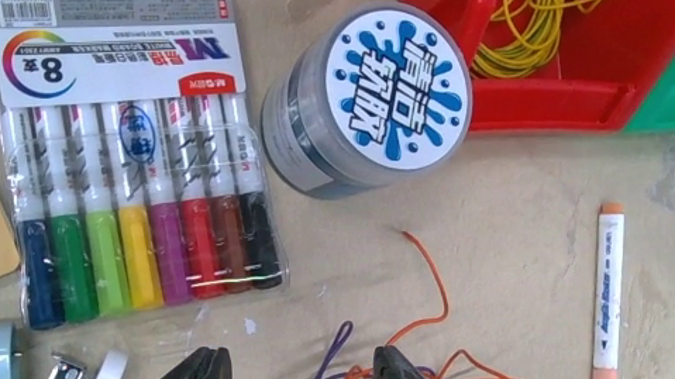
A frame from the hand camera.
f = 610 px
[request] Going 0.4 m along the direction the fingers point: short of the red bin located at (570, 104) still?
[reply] nope
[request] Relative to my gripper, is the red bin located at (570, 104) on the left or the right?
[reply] Right, that's it.
